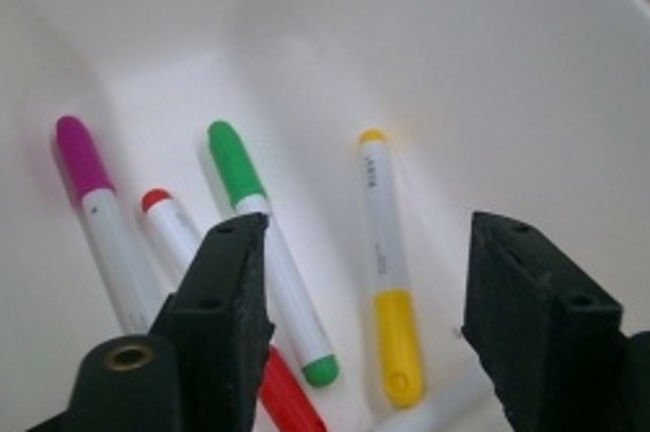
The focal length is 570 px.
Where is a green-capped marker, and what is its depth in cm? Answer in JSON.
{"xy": [312, 347], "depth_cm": 23.8}
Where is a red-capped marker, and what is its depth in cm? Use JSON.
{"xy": [286, 402], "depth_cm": 22.7}
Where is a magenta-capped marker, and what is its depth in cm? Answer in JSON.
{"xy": [89, 179], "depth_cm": 24.9}
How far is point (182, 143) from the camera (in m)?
0.283
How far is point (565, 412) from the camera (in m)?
0.075
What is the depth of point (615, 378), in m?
0.072
